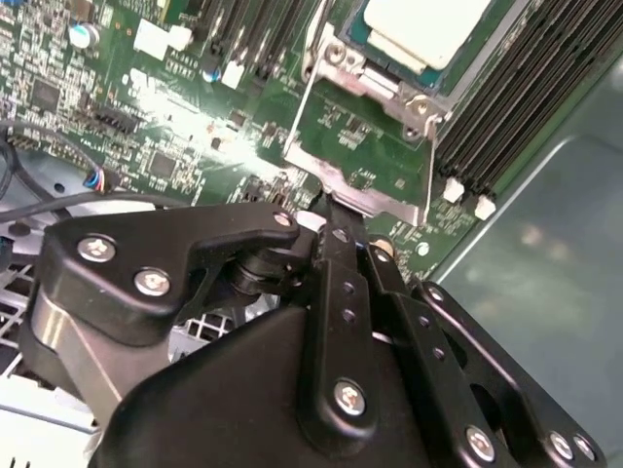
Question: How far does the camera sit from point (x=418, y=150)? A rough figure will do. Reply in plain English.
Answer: The distance between the lens and point (x=418, y=150) is 19 cm.

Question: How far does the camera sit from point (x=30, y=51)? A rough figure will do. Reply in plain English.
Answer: The distance between the lens and point (x=30, y=51) is 17 cm.

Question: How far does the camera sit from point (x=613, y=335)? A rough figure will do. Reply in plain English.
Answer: The distance between the lens and point (x=613, y=335) is 26 cm.

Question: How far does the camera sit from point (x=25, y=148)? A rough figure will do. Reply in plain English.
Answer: The distance between the lens and point (x=25, y=148) is 19 cm.

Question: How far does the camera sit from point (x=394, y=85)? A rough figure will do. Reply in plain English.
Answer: The distance between the lens and point (x=394, y=85) is 17 cm.

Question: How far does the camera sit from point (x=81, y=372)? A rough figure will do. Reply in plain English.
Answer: The distance between the lens and point (x=81, y=372) is 7 cm.

